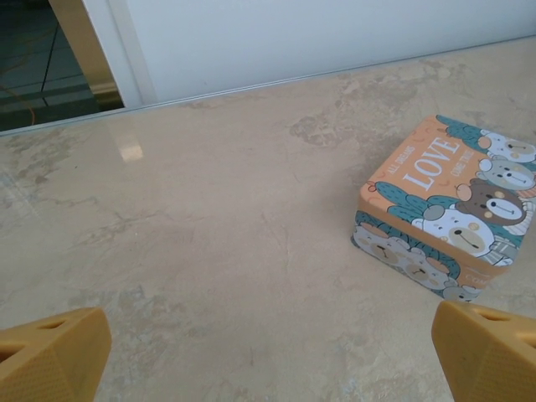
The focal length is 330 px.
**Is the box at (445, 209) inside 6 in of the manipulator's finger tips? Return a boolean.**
false

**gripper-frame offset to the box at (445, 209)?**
6.1 in to the right; 2.3 in down; 7.1 in forward

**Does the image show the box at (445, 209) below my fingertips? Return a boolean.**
false

